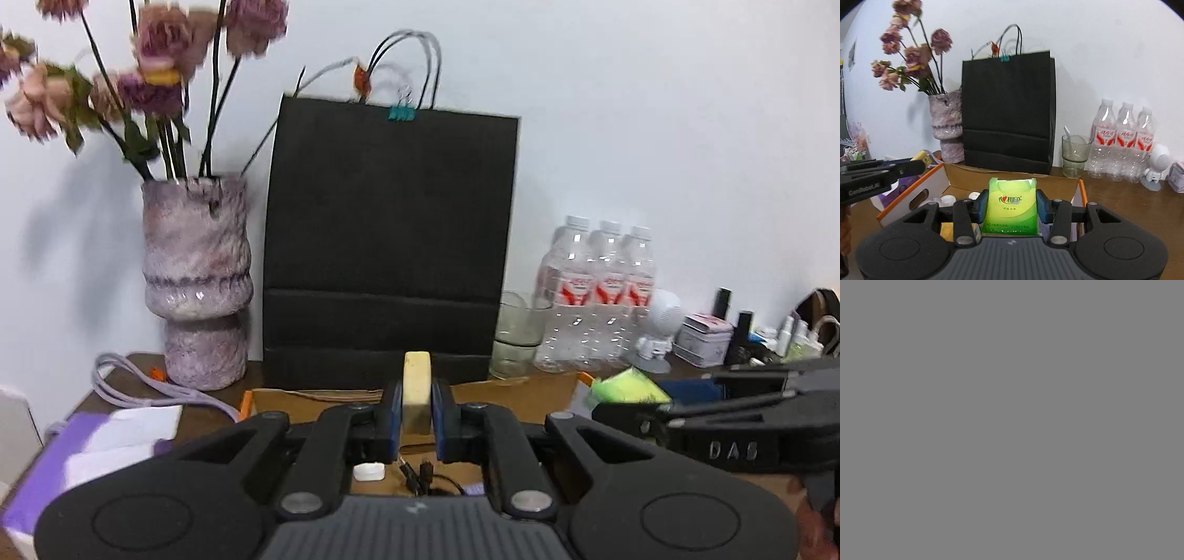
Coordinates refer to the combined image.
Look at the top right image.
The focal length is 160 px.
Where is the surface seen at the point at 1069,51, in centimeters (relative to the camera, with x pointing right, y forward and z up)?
(15.9, 35.5, 28.9)

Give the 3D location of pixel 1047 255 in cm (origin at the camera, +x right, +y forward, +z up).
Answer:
(1.2, 4.7, -3.5)

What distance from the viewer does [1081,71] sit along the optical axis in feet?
1.209

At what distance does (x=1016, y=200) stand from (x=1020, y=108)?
0.932 ft

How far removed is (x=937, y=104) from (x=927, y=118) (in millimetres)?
272

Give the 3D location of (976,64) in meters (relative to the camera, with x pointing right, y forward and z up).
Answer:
(-0.097, 0.369, 0.242)

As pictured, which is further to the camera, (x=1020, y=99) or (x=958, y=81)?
(x=958, y=81)

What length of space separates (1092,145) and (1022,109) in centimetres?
21.2

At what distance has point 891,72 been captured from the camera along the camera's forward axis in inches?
13.26

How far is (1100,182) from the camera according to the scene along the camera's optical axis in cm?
40.2

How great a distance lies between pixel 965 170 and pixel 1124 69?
1.660ft

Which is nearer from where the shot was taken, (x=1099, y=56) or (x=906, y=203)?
(x=906, y=203)

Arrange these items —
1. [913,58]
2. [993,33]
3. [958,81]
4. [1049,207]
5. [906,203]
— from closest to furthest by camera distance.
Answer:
[1049,207] → [906,203] → [913,58] → [993,33] → [958,81]

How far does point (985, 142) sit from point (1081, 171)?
27.9 cm

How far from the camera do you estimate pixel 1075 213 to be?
8.7cm

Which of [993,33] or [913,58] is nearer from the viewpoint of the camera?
[913,58]

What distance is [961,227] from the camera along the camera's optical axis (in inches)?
2.55

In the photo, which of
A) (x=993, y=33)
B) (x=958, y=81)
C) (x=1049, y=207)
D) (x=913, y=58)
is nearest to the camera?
(x=1049, y=207)

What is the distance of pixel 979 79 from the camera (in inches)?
15.00

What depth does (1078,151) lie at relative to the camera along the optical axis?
0.390 m

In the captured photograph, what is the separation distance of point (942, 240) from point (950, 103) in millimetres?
460

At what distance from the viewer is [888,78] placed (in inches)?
12.97

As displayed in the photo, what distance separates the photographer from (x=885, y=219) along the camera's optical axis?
0.201m
